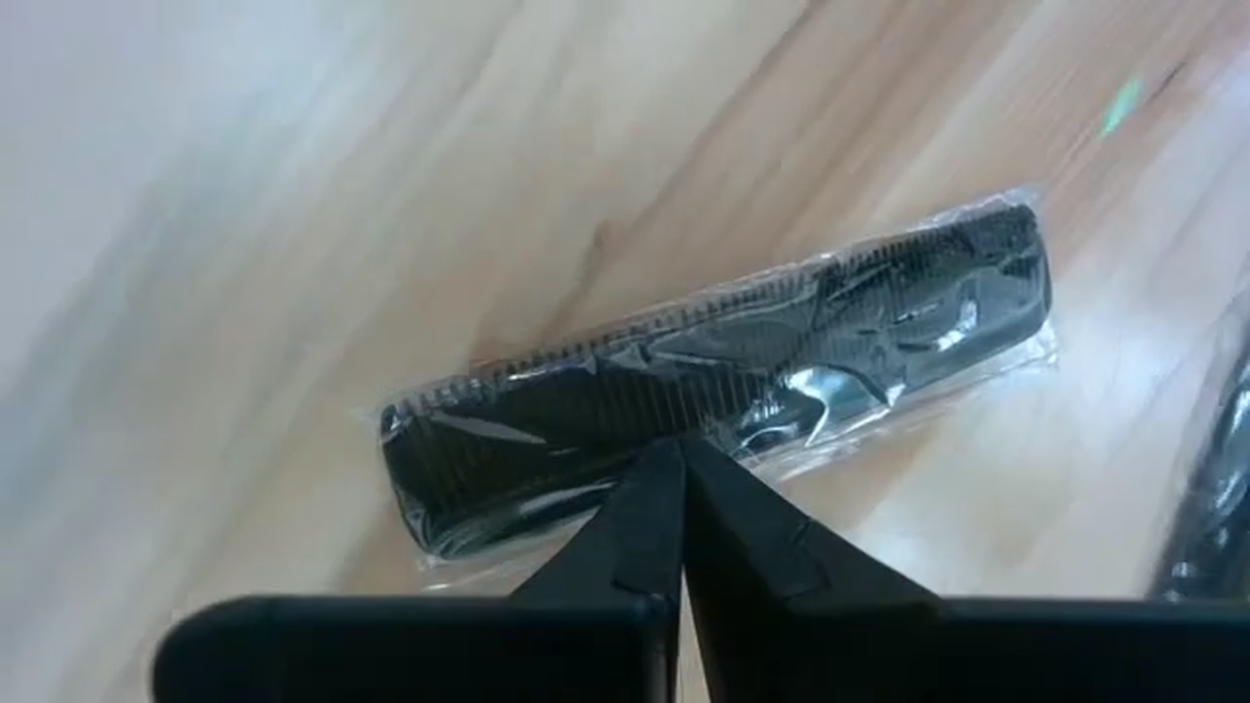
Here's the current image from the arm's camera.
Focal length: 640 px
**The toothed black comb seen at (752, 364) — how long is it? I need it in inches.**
4.4 in

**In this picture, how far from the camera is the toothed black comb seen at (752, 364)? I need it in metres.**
0.100 m

